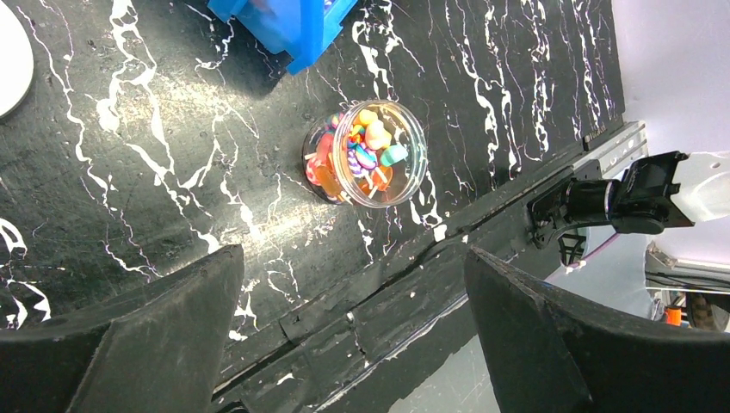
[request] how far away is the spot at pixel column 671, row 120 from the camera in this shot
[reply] Its depth is about 64.8 centimetres.
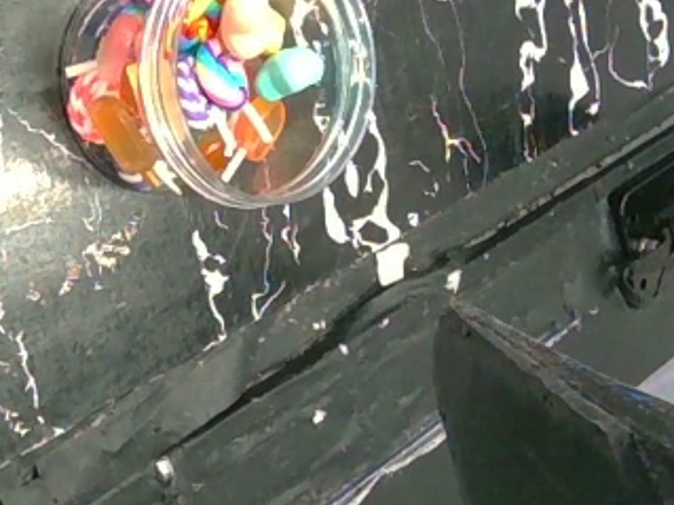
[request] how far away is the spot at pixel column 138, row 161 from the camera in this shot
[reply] Its depth is about 29.5 centimetres.
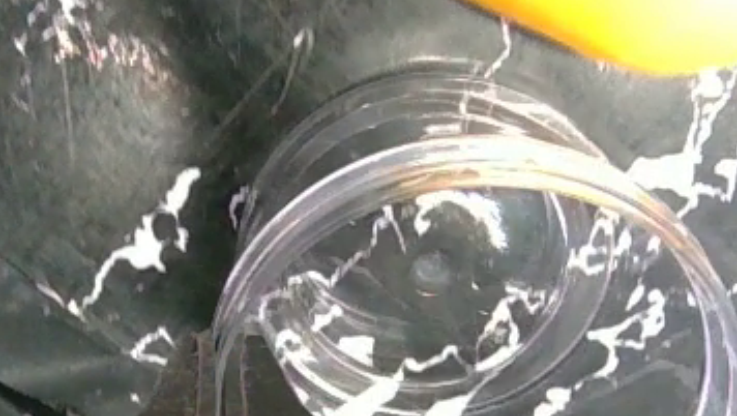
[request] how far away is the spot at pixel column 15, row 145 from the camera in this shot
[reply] Its depth is about 18.4 centimetres.
